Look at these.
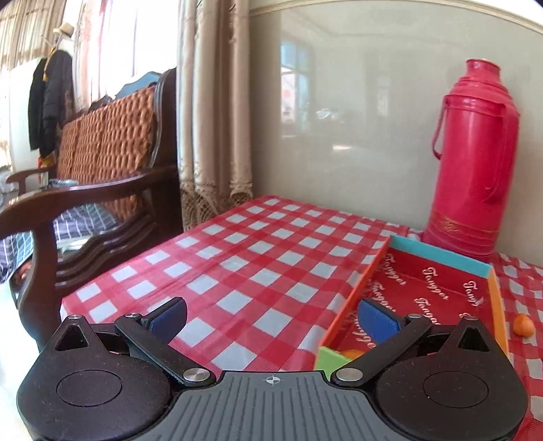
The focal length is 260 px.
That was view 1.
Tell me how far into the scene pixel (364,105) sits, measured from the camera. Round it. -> Roughly 50 centimeters.
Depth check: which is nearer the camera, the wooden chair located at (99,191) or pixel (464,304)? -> Pixel (464,304).
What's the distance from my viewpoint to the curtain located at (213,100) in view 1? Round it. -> Roughly 58 centimeters.
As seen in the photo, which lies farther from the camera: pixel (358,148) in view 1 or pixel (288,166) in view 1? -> Pixel (288,166) in view 1.
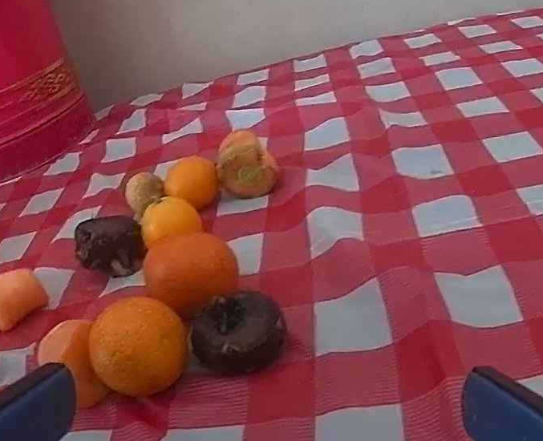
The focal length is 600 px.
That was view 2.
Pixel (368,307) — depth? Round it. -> Roughly 23 centimeters.
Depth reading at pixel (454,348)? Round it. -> Roughly 20 centimeters.
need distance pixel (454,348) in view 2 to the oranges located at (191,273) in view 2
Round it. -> Roughly 11 centimeters.
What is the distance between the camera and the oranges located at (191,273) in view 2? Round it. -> Roughly 24 centimeters.
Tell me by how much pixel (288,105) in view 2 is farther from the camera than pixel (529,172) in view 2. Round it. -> Roughly 16 centimeters.
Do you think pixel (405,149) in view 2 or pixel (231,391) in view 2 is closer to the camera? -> Pixel (231,391) in view 2.
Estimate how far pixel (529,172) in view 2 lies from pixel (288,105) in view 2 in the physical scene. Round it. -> Roughly 21 centimeters.
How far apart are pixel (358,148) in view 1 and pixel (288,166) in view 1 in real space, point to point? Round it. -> Roughly 19 centimeters.
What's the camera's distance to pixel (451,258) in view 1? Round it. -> Roughly 29 centimeters.
